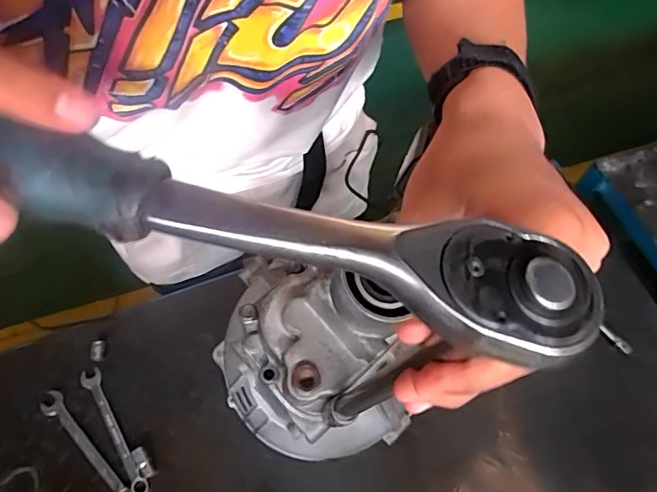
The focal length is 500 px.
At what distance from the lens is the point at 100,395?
71.8cm

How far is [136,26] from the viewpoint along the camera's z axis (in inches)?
11.44

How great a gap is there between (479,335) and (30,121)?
0.482 feet

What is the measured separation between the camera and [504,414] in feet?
2.293

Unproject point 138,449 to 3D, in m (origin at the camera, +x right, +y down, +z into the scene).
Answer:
(-0.254, 0.270, 0.692)

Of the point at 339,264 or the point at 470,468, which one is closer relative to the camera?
the point at 339,264

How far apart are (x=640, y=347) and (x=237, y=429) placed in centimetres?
58.8

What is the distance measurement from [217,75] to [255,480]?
0.545 meters

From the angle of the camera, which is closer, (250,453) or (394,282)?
(394,282)

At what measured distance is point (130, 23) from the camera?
0.945 feet

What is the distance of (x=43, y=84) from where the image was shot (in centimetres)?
14.9

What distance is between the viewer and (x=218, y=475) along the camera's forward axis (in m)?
0.693

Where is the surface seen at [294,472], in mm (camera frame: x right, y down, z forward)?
(-46, 302, 699)

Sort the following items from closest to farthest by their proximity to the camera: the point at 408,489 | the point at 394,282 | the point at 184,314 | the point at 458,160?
the point at 394,282 → the point at 458,160 → the point at 408,489 → the point at 184,314

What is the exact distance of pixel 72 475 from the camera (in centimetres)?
68.6

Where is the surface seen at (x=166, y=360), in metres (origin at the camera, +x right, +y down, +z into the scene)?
(-0.235, 0.163, 0.739)

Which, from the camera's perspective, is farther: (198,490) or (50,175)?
(198,490)

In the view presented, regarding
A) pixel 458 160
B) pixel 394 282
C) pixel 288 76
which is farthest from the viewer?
pixel 288 76

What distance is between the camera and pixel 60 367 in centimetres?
73.8

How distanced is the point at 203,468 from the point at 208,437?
0.125ft

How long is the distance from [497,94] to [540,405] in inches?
21.68

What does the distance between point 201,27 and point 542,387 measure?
2.064 feet

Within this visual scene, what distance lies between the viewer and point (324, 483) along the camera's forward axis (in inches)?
27.21
